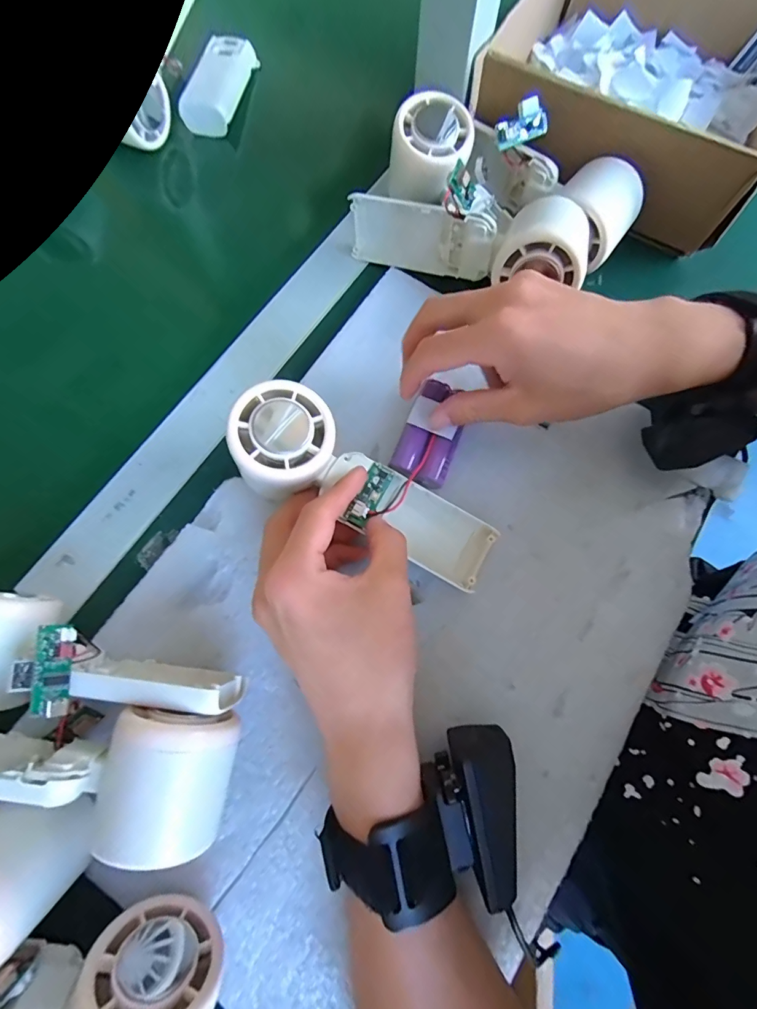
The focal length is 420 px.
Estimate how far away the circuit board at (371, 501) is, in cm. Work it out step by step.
Edge pixels: (389, 469), (356, 529)
Real span ≈ 4.0 cm
Span in pixels = √((389 - 356)² + (529 - 469)²) = 68 px
Depth = focal length × real span / span in pixels = 420 × 4.0 / 68 = 24.7 cm
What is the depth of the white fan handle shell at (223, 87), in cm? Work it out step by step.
Edge pixels: (240, 37), (193, 135)
Real span ≈ 9.3 cm
Span in pixels = √((240 - 193)² + (135 - 37)²) = 109 px
Depth = focal length × real span / span in pixels = 420 × 9.3 / 109 = 35.8 cm
